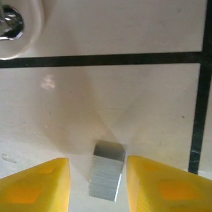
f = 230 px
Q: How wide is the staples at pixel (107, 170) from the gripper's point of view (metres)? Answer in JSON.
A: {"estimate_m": 0.013}
